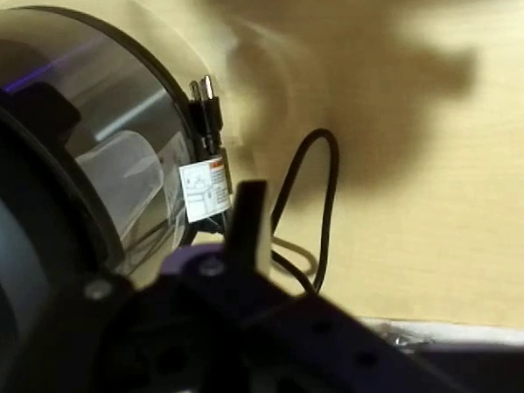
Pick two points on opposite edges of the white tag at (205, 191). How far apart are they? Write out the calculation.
True size ≈ 4.6 cm
Opposite edges: (200, 162), (210, 216)
Size in the image = sqrt((210 - 200)^2 + (216 - 162)^2) = 55 px
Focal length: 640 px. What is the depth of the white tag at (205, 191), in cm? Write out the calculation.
Depth = focal length * true size / size in the image = 640 * 4.6 / 55 = 53.5 cm
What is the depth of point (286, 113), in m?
0.569
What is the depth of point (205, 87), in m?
0.564
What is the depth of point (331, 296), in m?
0.633
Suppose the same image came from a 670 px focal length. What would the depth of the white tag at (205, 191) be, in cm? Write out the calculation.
Depth = focal length * true size / size in the image = 670 * 4.6 / 55 = 56.0 cm
